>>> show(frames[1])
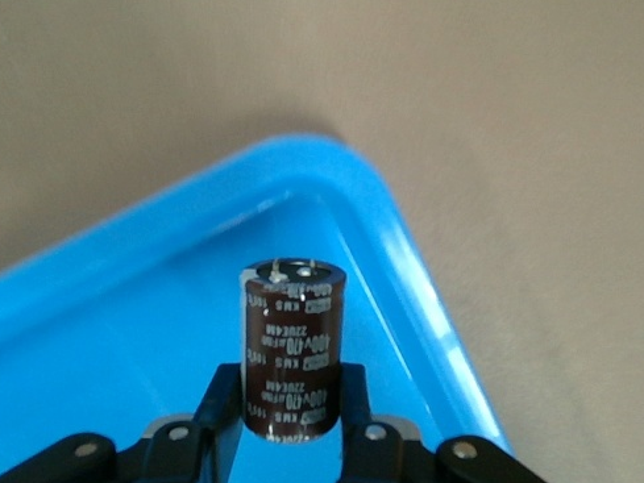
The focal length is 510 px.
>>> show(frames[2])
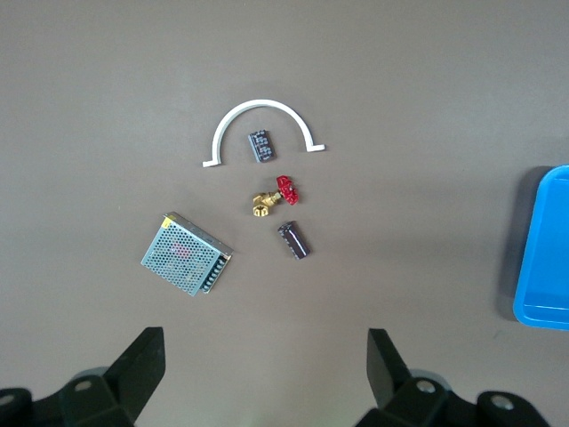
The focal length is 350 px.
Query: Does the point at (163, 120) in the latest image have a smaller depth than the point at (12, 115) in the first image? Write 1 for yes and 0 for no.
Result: 0
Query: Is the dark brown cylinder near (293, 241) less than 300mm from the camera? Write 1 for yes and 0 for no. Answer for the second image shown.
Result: 0
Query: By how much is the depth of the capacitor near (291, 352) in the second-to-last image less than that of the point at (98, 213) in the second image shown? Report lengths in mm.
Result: 481mm.
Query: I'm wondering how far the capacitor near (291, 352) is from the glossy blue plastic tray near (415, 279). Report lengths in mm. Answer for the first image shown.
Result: About 66mm.
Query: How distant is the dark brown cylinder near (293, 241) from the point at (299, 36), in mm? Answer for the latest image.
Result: About 324mm.
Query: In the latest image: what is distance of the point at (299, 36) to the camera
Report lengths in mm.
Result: About 535mm.
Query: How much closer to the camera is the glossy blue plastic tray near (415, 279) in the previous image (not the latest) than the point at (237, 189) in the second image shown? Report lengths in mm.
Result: 403mm.
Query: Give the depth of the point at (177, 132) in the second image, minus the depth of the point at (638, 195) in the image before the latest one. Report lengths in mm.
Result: 365mm.
